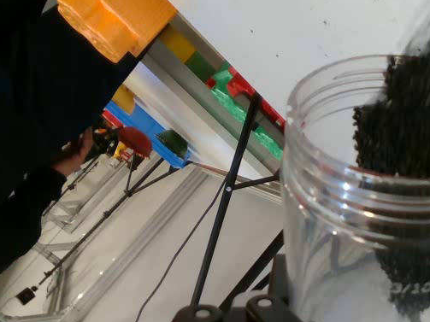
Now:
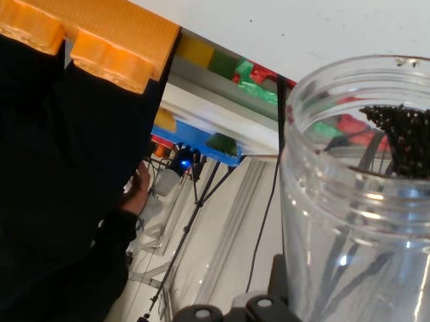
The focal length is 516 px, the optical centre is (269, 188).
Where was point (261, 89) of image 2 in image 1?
[232, 102]
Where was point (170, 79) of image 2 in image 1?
[145, 59]
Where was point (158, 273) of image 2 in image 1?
[60, 250]
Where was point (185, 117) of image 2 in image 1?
[145, 103]
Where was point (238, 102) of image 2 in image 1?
[206, 106]
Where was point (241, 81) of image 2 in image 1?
[215, 88]
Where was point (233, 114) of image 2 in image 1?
[196, 117]
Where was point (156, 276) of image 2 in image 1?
[58, 252]
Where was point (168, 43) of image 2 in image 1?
[161, 23]
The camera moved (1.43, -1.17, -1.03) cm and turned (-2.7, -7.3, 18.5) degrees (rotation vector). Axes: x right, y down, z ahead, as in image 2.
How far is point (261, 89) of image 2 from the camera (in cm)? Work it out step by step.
Match in image 1: (232, 102)
Lens distortion: small
Corrected for the turn = (232, 102) rotated by (2.7, 7.3, -18.5) degrees = (267, 83)
Disparity in x = 267 - 261 = 6 px, too small to triangulate
Depth ≈ 118.9 cm
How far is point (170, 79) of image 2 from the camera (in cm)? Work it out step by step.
Match in image 1: (145, 59)
Lens distortion: small
Corrected for the turn = (145, 59) rotated by (2.7, 7.3, -18.5) degrees = (173, 72)
Disparity in y = 72 - 79 = -7 px, too small to triangulate
Depth ≈ 125.9 cm
